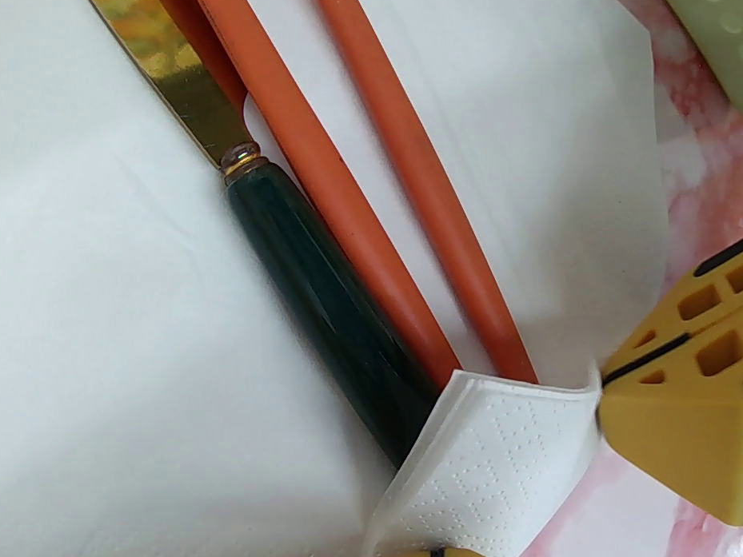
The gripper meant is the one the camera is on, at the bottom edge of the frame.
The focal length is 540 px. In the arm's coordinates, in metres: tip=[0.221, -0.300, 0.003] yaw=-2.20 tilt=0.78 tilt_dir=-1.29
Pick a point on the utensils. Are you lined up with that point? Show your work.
Utensils: pixel (409, 148)
Spot straight below the gripper: (406, 551)
Offset right in the image: about -0.003 m
Offset up in the image: about 0.073 m
Image right, in the arm's axes = (cos(yaw), sin(yaw)) = (cos(-2.20), sin(-2.20)) = (-0.589, -0.808)
Image up, in the arm's axes = (-sin(yaw), cos(yaw)) = (0.808, -0.589)
Move = offset right * image right + offset up * image up = -0.003 * (-0.589, -0.808) + 0.073 * (0.808, -0.589) = (0.061, -0.041) m
New position = tip + move = (0.221, -0.300) + (0.061, -0.041) = (0.282, -0.341) m
Distance to move = sqrt(0.061^2 + (-0.041)^2) = 0.073 m
Lined up (within 0.02 m)? 0.073 >= 0.02, so no
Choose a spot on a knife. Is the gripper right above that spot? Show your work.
Knife: pixel (321, 299)
Spot straight below the gripper: (406, 551)
Offset right in the image: about -0.019 m
Offset up in the image: about 0.045 m
Image right, in the arm's axes = (cos(yaw), sin(yaw)) = (cos(-2.20), sin(-2.20)) = (-0.589, -0.808)
Image up, in the arm's axes = (-sin(yaw), cos(yaw)) = (0.808, -0.589)
Move = offset right * image right + offset up * image up = -0.019 * (-0.589, -0.808) + 0.045 * (0.808, -0.589) = (0.048, -0.011) m
New position = tip + move = (0.221, -0.300) + (0.048, -0.011) = (0.269, -0.311) m
Distance to move = sqrt(0.048^2 + (-0.011)^2) = 0.049 m
Lined up (within 0.02 m)? 0.049 >= 0.02, so no
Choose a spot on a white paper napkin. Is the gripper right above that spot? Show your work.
White paper napkin: pixel (81, 340)
Spot straight below the gripper: (406, 551)
Offset right in the image: about -0.056 m
Offset up in the image: about 0.037 m
Image right, in the arm's axes = (cos(yaw), sin(yaw)) = (cos(-2.20), sin(-2.20)) = (-0.589, -0.808)
Image up, in the arm's axes = (-sin(yaw), cos(yaw)) = (0.808, -0.589)
Move = offset right * image right + offset up * image up = -0.056 * (-0.589, -0.808) + 0.037 * (0.808, -0.589) = (0.063, 0.023) m
New position = tip + move = (0.221, -0.300) + (0.063, 0.023) = (0.284, -0.277) m
Distance to move = sqrt(0.063^2 + 0.023^2) = 0.067 m
Lined up (within 0.02 m)? 0.067 >= 0.02, so no
